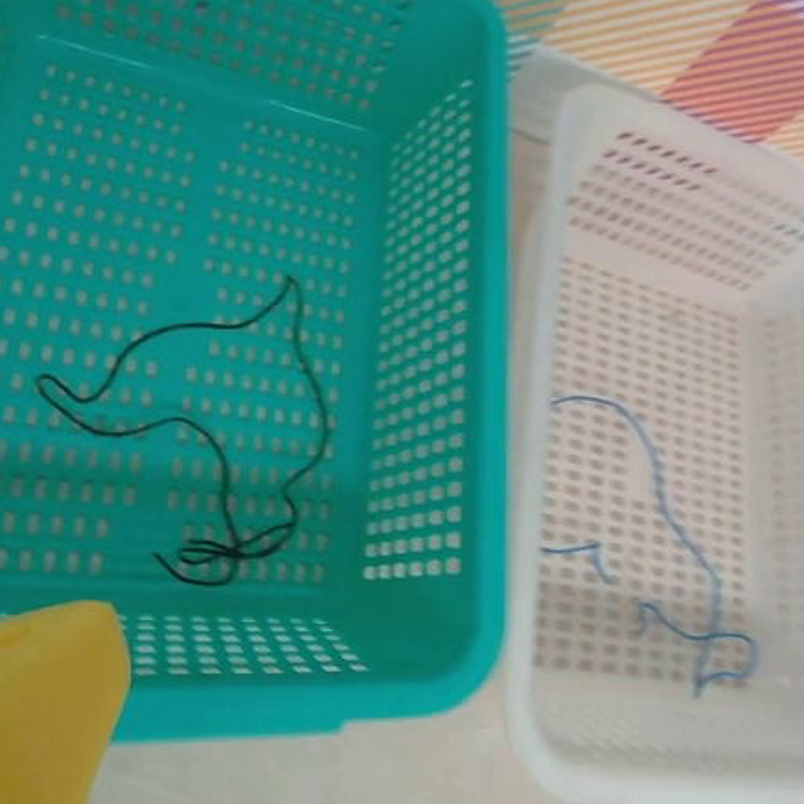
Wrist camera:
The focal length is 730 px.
fingers to the teal basket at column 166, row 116 forward along the tool axis (millimeters): 338
planar gripper move to the teal basket (millimeters; count right and down as positive): [-169, -24]
